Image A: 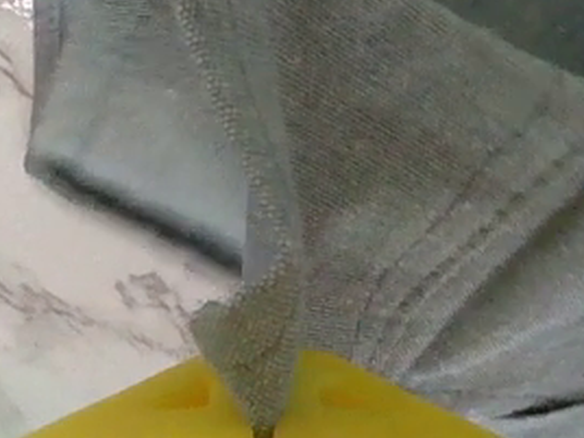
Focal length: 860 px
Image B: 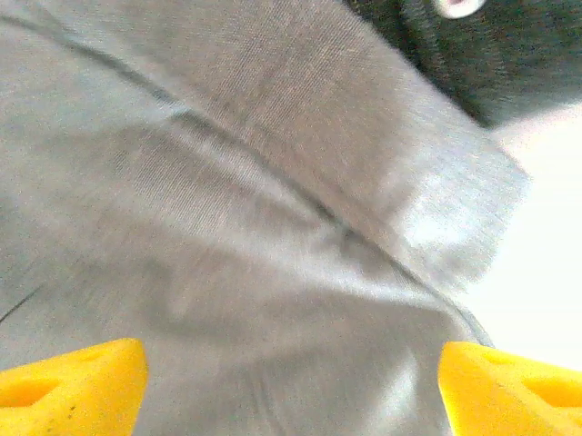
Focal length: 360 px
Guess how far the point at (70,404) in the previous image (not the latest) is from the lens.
0.220 metres.
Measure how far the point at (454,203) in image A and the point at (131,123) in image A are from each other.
0.057 metres.
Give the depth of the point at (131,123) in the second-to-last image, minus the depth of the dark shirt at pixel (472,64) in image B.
0.054 metres.
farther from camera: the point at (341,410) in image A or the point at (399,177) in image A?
The point at (399,177) in image A.
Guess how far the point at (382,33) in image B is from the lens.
0.095 metres.
